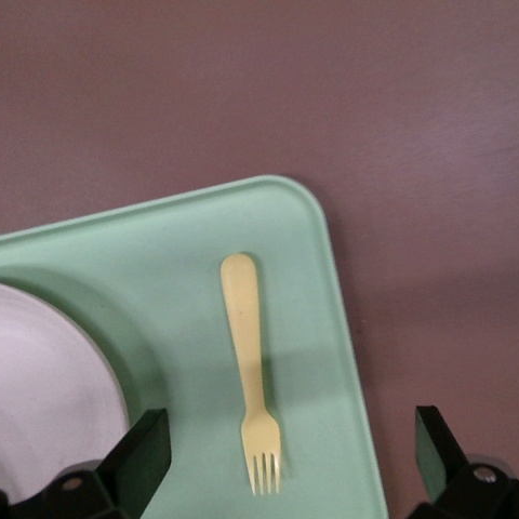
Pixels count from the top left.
(1) Find the left/right offset of the tray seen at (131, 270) relative to the tips of the gripper. (in millimeters)
Solution: 108 to the left
(2) From the end effector's own viewpoint, up or down to point at the fork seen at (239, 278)?
Solution: up
(3) lateral delta fingertips to the fork
(in millimeters)
Solution: 39 to the left
(4) I need to line up with the plate seen at (50, 413). How far sideways? (in millimeters)
Solution: 169 to the left
(5) Tell me the distance from the viewpoint to the fork. (in millimeters) Leave out the unit.
Solution: 260
